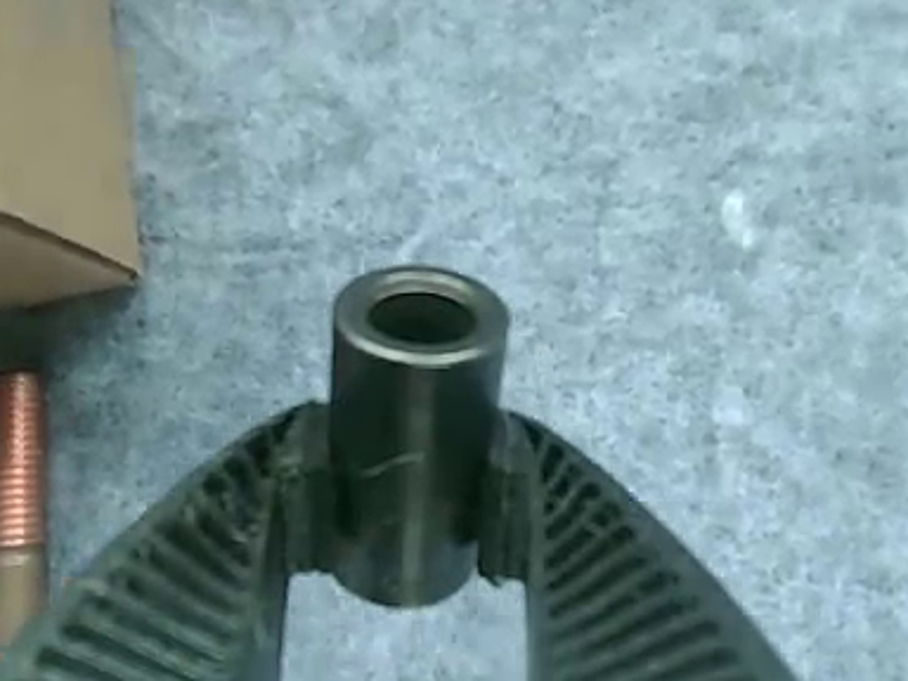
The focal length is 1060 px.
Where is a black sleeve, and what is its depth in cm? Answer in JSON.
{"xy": [414, 403], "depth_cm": 10.6}
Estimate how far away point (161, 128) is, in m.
0.187
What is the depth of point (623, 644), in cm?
8.8
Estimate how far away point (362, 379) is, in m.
0.106
